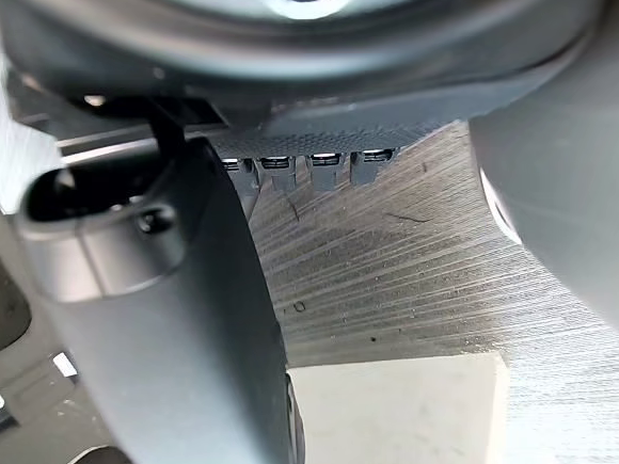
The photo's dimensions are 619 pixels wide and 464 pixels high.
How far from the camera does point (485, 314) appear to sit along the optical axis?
24.61 inches

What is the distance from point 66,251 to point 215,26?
1.49 inches

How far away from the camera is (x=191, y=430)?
2.40 inches

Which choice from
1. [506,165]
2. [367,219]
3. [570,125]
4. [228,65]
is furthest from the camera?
[367,219]

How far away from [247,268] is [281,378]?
0.032 meters

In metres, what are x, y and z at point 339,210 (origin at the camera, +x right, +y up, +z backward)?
(0.065, 0.045, -0.691)

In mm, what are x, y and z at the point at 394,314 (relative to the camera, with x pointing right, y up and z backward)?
(188, -183, -719)

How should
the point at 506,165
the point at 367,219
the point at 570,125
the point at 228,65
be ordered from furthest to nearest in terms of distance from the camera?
the point at 367,219, the point at 506,165, the point at 570,125, the point at 228,65

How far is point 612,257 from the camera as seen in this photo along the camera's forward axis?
0.080 meters

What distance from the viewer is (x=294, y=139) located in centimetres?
7.4

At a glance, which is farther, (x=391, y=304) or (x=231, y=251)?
(x=391, y=304)

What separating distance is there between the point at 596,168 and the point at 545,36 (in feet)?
0.129

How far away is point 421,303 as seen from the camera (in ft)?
2.228

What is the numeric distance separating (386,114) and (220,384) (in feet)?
0.197

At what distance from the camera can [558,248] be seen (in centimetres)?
6.4

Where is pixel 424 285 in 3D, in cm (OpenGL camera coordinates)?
(23.3, -10.9, -66.0)

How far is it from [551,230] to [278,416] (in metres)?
0.071

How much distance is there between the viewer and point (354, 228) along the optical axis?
689 millimetres

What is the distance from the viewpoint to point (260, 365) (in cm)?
7.1

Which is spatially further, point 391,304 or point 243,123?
point 391,304

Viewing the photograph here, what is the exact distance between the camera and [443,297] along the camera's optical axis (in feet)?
2.136

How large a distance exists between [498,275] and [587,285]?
1.970 feet

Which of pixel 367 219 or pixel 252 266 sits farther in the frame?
pixel 367 219
